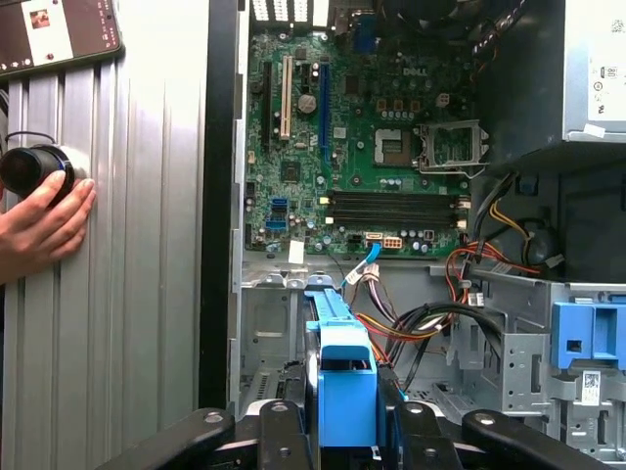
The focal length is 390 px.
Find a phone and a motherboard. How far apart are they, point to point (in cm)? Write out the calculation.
Phone: at (46, 34), depth ≈ 42.0 cm
Motherboard: at (366, 137), depth ≈ 41.9 cm
Offset in the image plane ≈ 36.9 cm
Depth offset = 42.0 − 41.9 = 0.1 cm
Distance = √(offset in the image plane² + depth offset²) = √(36.9² + 0.1²) = 36.9 cm
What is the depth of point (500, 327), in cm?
32.4
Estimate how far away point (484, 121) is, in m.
0.407
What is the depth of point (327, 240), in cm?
41.1
